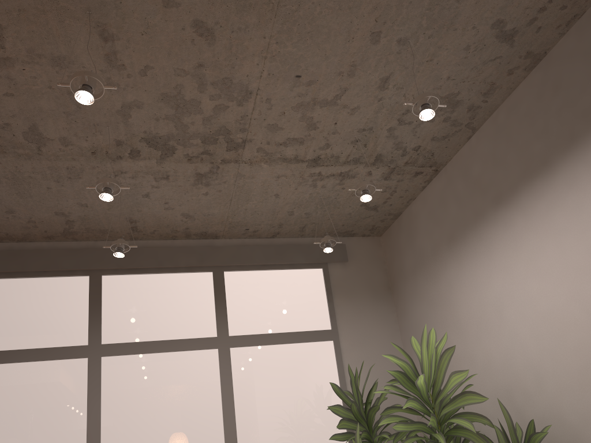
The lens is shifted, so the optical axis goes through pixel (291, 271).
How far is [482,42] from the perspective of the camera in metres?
2.69

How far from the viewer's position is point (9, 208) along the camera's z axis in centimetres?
369

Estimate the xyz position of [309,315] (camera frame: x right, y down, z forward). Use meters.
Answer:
(0.15, 0.40, 4.55)

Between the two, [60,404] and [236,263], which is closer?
[60,404]

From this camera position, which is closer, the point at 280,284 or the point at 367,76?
the point at 367,76

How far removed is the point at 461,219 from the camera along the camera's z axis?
3687 mm

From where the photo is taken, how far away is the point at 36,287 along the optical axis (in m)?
4.11

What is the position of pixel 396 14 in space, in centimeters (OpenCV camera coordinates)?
(50, -123, 244)

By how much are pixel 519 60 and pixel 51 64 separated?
248cm

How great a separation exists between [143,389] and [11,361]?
1.01 m

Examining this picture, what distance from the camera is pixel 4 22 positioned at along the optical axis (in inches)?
87.7

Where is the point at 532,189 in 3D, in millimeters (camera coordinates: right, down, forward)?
(1409, -477, 2982)

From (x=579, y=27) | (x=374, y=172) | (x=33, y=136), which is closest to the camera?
(x=579, y=27)

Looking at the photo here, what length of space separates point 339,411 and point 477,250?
1538 millimetres

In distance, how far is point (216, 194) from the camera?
3853mm

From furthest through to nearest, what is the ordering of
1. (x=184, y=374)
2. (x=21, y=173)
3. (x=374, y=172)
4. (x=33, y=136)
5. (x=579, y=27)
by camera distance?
1. (x=184, y=374)
2. (x=374, y=172)
3. (x=21, y=173)
4. (x=33, y=136)
5. (x=579, y=27)

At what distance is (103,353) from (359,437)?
209 cm

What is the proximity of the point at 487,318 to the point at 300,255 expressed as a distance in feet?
6.01

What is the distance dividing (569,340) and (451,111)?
5.06ft

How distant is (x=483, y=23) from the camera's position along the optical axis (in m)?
2.56

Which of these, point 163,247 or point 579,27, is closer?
point 579,27

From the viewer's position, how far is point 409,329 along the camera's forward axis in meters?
4.52

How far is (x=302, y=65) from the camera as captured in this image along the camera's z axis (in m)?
2.69
